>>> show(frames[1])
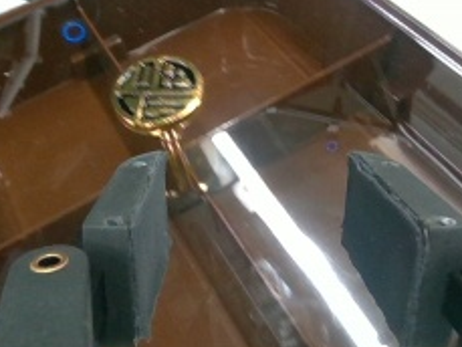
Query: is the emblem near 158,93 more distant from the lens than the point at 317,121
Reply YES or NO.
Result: NO
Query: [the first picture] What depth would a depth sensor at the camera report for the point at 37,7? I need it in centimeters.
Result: 23.0 cm
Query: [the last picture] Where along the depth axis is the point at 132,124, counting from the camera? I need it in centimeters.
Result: 14.5 cm
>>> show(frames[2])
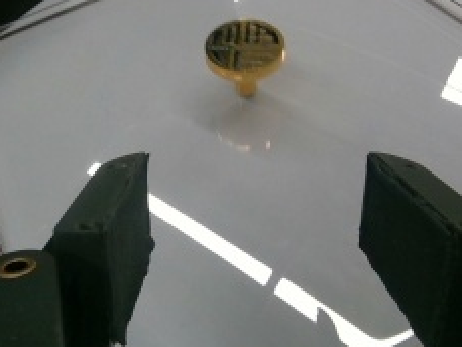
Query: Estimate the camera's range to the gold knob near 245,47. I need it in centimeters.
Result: 17.8 cm
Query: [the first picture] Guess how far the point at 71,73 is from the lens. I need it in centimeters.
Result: 27.1 cm
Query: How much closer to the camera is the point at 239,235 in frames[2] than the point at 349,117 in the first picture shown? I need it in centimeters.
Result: 7.3 cm
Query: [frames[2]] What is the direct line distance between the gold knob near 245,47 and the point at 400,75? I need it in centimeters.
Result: 8.2 cm
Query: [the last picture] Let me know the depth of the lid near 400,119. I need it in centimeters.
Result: 19.6 cm
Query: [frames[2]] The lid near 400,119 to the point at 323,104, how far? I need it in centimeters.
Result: 3.4 cm
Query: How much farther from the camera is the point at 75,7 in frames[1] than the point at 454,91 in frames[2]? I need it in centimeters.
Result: 3.7 cm
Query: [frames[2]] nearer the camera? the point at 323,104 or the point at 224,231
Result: the point at 224,231
